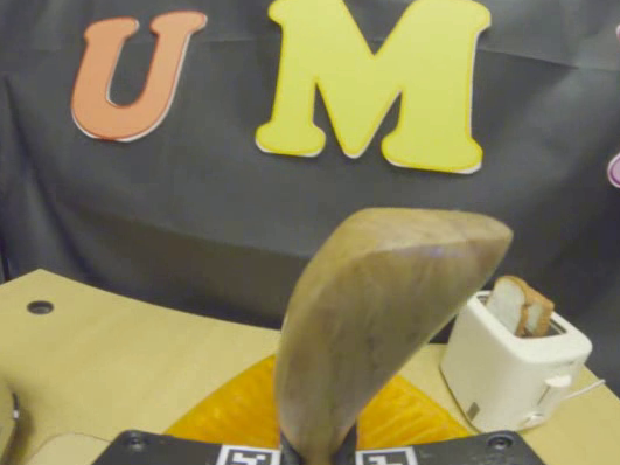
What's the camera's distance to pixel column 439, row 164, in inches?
21.6 in
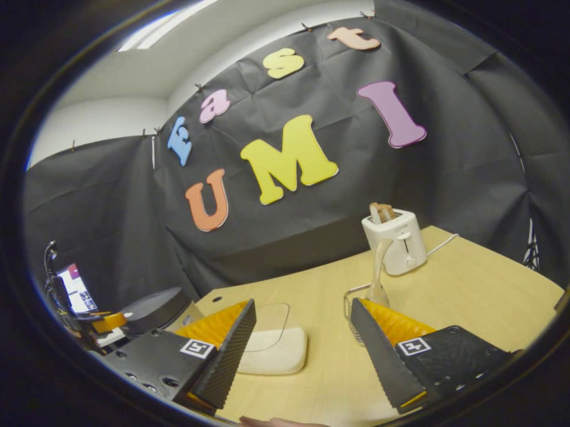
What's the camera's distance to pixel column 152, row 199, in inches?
44.7 in
